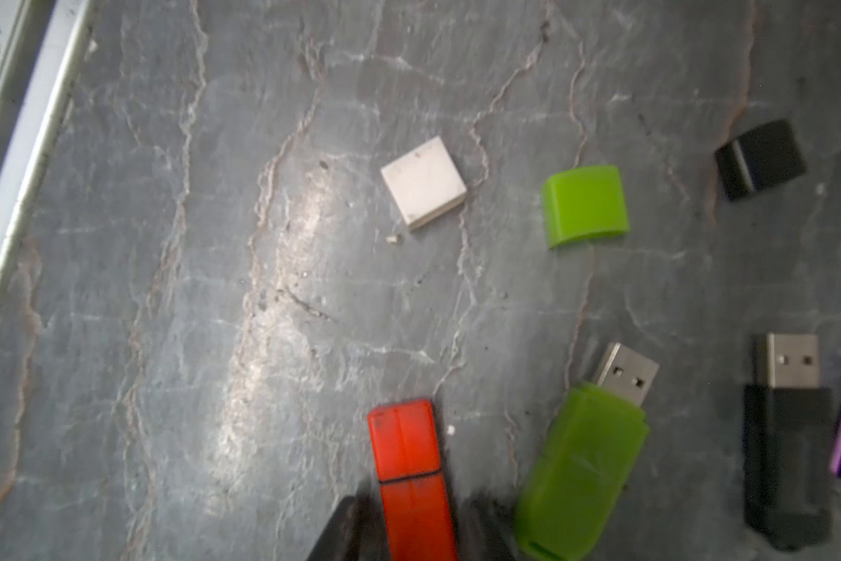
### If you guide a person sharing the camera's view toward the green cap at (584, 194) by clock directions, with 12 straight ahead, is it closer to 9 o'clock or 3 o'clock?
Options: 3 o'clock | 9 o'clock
3 o'clock

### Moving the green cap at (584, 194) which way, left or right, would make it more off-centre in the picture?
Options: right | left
right

